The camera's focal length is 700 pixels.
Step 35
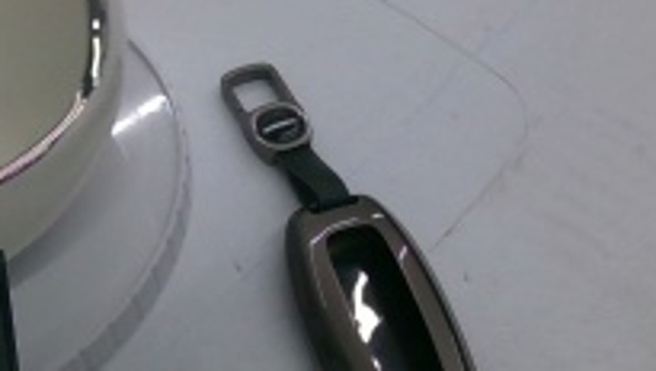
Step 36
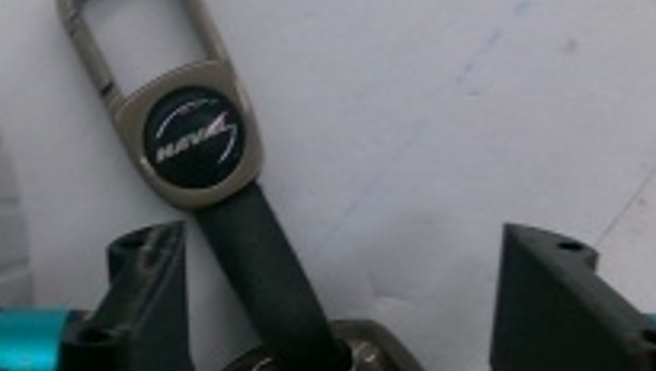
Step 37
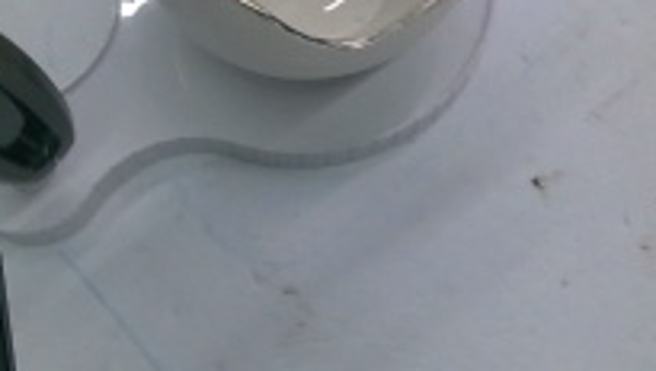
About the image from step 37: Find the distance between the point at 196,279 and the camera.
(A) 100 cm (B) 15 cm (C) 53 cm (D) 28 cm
(D)
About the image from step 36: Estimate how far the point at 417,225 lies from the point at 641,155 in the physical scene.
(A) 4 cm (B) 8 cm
(A)
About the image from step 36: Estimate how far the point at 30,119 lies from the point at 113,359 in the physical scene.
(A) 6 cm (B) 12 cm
(A)
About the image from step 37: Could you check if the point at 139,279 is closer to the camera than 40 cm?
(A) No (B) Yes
(B)
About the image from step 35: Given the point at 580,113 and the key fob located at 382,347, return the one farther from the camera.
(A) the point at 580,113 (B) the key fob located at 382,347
(A)
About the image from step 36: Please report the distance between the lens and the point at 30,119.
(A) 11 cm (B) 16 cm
(A)
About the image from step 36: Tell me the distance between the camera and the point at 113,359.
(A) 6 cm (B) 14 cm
(A)
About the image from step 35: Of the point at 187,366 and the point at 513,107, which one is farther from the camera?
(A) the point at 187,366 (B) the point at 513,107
(B)
